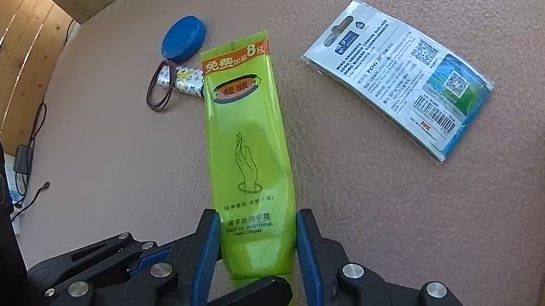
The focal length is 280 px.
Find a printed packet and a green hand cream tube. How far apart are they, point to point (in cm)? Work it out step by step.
Printed packet: pixel (396, 84), depth: about 13.8 cm
Green hand cream tube: pixel (250, 139), depth: about 13.6 cm
Offset across the image: about 8.5 cm
Depth offset = 13.8 - 13.6 = 0.2 cm
Straight-line distance = sqrt(offset across the image^2 + depth offset^2) = sqrt(8.5^2 + 0.2^2) = 8.5 cm
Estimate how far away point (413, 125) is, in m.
0.129
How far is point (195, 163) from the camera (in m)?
0.211
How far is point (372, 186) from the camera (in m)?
0.140
